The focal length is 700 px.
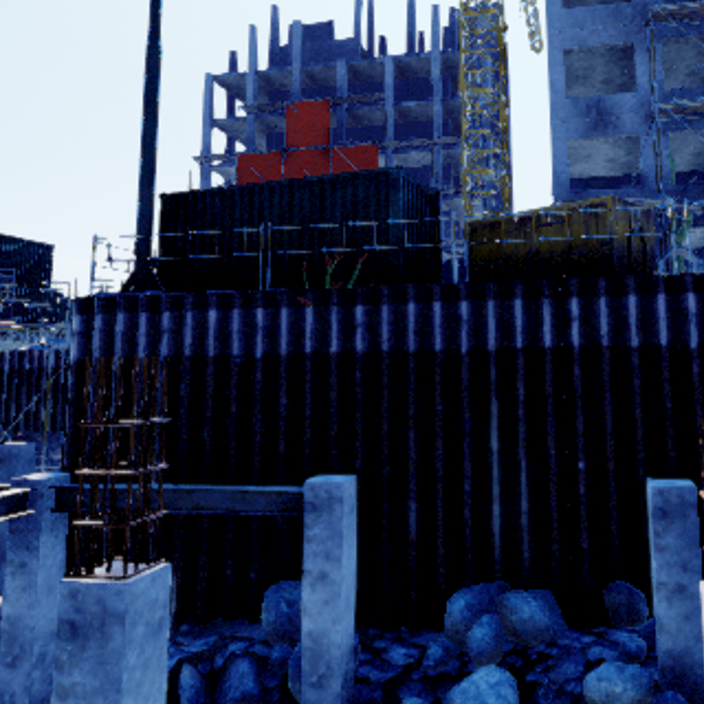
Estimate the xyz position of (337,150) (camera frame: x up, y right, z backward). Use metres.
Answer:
(15.90, -0.94, -54.08)

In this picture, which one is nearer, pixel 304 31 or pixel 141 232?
pixel 141 232

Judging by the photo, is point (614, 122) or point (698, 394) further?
point (614, 122)

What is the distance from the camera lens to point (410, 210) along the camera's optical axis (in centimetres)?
1486

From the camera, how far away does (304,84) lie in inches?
2406

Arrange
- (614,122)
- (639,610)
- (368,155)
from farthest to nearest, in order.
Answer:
(368,155), (614,122), (639,610)

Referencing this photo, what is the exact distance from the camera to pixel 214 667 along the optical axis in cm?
1272

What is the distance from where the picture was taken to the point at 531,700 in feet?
34.3

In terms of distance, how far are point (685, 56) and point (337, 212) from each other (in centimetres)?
2285

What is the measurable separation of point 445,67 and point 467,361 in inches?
1968

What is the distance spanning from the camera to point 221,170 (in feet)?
200

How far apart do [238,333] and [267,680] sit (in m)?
5.94

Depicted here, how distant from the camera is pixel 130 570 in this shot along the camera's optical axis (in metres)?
6.53

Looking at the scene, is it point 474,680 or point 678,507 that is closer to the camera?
point 678,507

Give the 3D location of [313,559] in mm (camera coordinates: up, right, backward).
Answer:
(-2950, -466, -10996)

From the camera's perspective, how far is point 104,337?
15.2 meters

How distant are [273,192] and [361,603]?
28.0 ft

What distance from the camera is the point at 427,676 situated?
11531 mm

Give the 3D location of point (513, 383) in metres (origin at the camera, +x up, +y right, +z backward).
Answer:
(-0.52, 2.95, -12.51)

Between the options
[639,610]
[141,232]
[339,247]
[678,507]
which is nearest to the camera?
[678,507]

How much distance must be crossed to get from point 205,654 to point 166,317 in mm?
6081

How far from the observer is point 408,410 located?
1309 cm

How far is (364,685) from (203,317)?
23.7 feet
